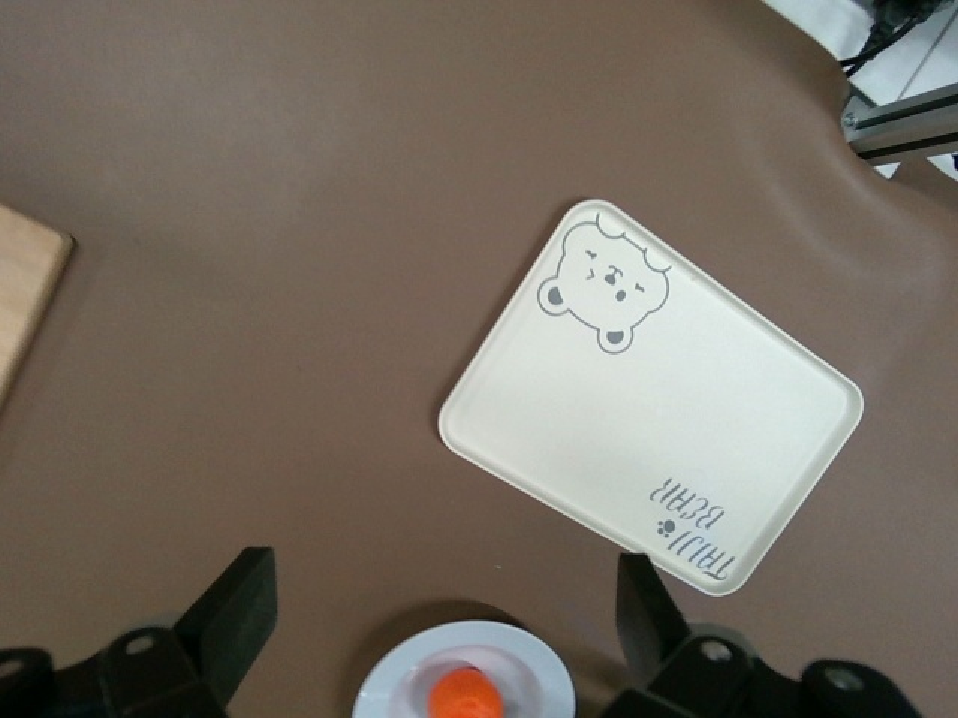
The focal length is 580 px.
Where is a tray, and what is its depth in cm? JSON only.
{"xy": [630, 395], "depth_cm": 56.4}
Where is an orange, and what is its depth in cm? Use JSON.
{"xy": [464, 694], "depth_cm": 55.2}
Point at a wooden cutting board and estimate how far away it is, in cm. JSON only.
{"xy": [35, 253], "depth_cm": 45.6}
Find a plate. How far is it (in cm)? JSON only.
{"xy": [527, 672], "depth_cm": 58.2}
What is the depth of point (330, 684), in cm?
57.5
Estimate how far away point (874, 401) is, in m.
0.607
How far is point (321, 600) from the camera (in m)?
0.557
